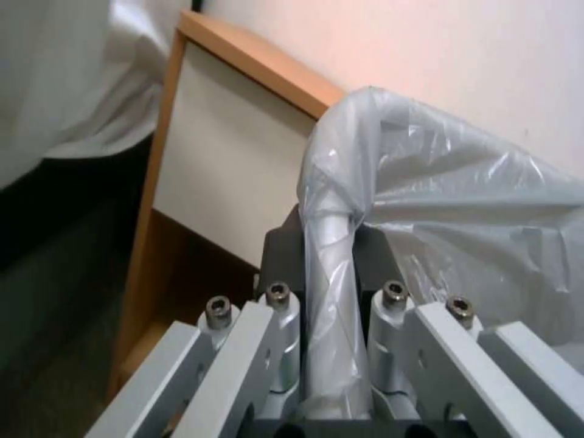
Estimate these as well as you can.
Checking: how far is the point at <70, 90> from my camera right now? Looks like 255 millimetres.
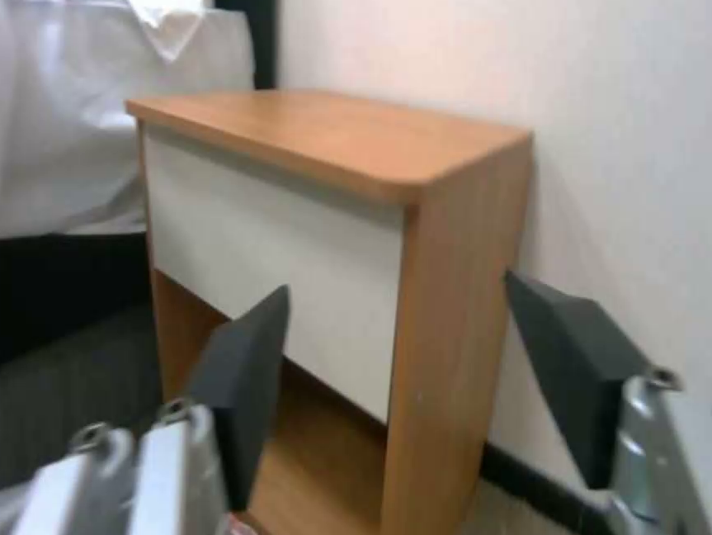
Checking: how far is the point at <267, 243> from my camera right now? Looks like 385 millimetres.
